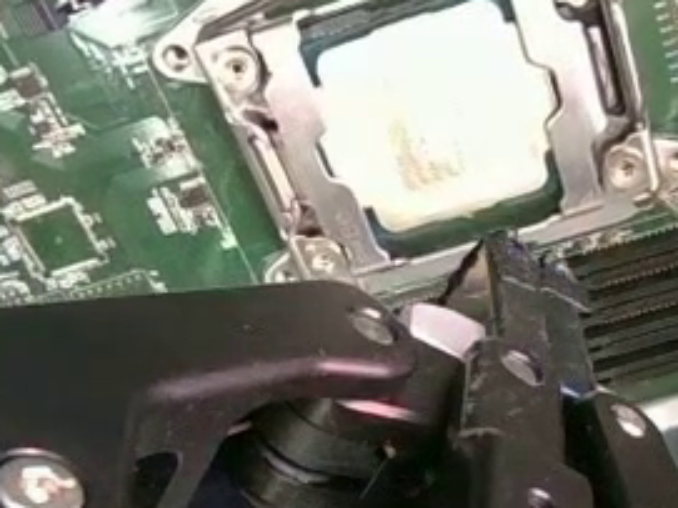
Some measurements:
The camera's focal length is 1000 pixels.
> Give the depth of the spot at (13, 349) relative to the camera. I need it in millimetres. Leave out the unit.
82
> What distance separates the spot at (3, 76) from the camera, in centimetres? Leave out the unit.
21.9
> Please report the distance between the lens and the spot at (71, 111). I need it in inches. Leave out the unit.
8.7
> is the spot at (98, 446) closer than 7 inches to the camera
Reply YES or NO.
YES
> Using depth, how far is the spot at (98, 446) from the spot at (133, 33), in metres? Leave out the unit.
0.149
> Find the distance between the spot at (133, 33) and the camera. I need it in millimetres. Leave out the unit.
212
